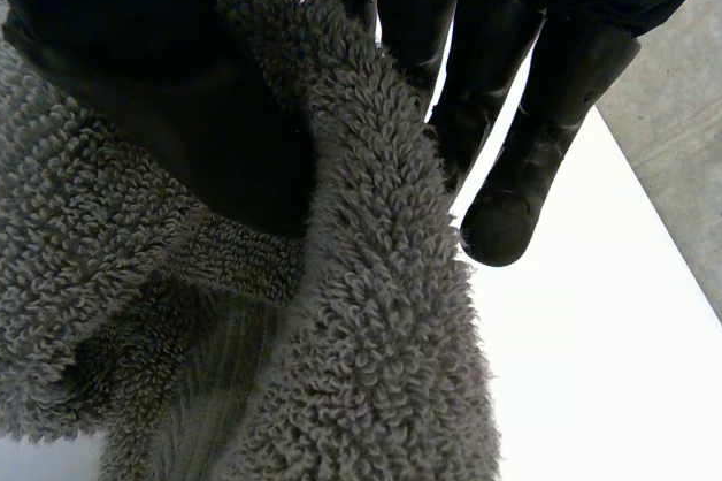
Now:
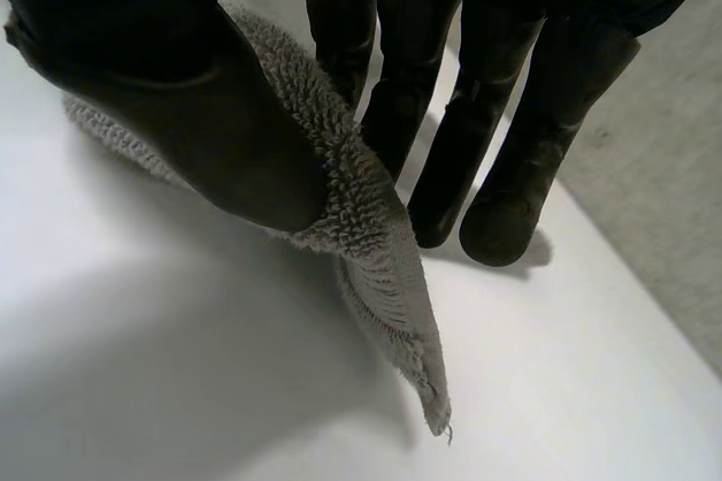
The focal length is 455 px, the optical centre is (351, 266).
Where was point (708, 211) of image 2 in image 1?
out of view
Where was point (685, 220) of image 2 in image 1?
out of view
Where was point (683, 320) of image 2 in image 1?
out of view
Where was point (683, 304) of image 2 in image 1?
out of view
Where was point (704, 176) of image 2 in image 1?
out of view
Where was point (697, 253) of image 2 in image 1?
out of view
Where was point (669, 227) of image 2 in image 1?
out of view
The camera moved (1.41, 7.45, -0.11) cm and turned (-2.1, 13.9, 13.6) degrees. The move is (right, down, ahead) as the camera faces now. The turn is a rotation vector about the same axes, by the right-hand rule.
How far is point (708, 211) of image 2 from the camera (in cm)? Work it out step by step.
In image 1: out of view, so can't triangulate
Depth ≈ 52.2 cm
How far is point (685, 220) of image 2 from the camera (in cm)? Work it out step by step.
In image 1: out of view, so can't triangulate
Depth ≈ 53.7 cm
